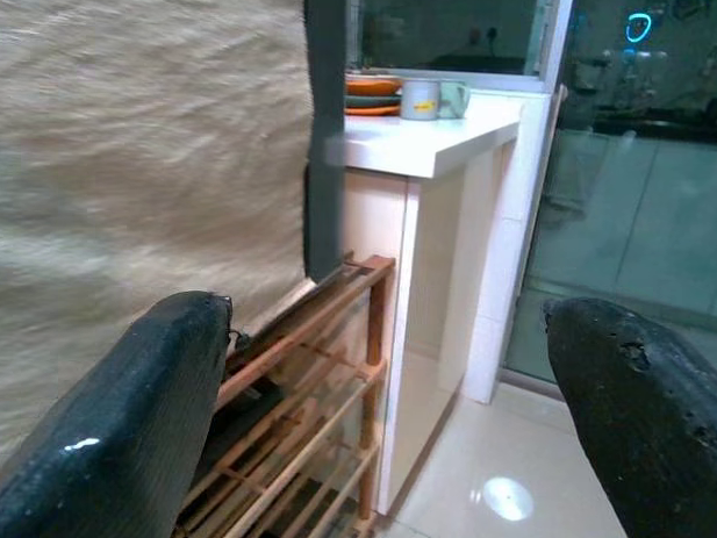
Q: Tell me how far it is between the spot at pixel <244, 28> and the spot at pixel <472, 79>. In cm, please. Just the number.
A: 84.4
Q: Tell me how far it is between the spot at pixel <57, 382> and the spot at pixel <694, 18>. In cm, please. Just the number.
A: 134.2
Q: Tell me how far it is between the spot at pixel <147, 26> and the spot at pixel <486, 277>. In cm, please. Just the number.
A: 100.7
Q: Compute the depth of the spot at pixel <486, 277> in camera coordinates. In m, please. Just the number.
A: 1.167
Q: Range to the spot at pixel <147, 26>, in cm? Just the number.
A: 27.9
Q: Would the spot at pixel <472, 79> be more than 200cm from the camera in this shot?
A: no
